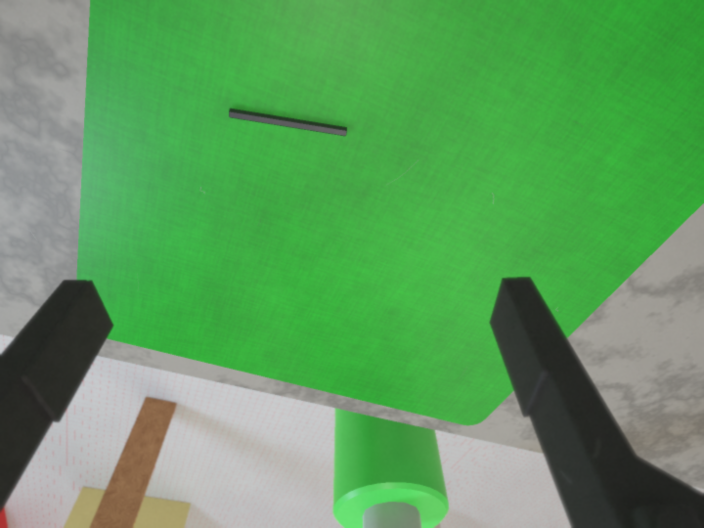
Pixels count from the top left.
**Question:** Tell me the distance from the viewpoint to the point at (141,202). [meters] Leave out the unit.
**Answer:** 0.193

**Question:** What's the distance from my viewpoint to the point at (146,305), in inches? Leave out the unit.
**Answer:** 9.0

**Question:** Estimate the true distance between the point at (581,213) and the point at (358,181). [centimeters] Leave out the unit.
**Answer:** 10.4

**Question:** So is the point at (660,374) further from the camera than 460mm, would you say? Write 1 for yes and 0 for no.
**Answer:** 0

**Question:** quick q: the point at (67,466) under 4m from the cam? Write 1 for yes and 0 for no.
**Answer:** 1

